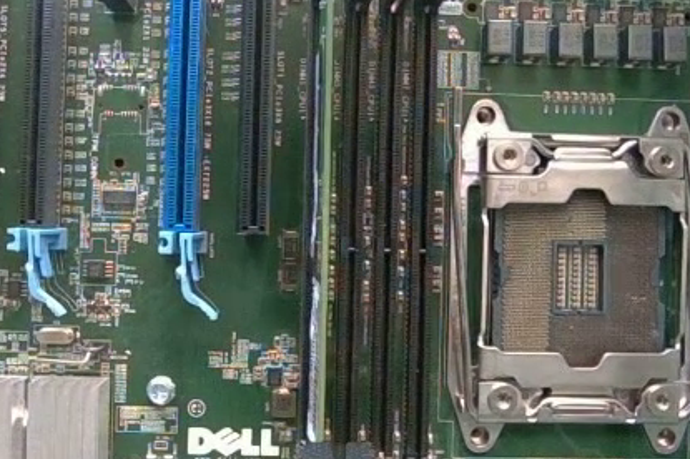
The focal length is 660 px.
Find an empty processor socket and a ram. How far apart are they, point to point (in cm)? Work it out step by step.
Empty processor socket: pixel (584, 271), depth ≈ 19.3 cm
Ram: pixel (316, 228), depth ≈ 18.9 cm
Gap in the image plane ≈ 8.0 cm
Depth gap = 19.3 - 18.9 = 0.4 cm
Total distance = √(gap in the image plane² + depth gap²) = √(8.0² + 0.4²) = 8.0 cm
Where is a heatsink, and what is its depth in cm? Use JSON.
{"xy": [22, 454], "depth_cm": 18.2}
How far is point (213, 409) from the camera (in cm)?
19.2
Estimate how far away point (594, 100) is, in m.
0.20
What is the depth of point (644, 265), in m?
0.19
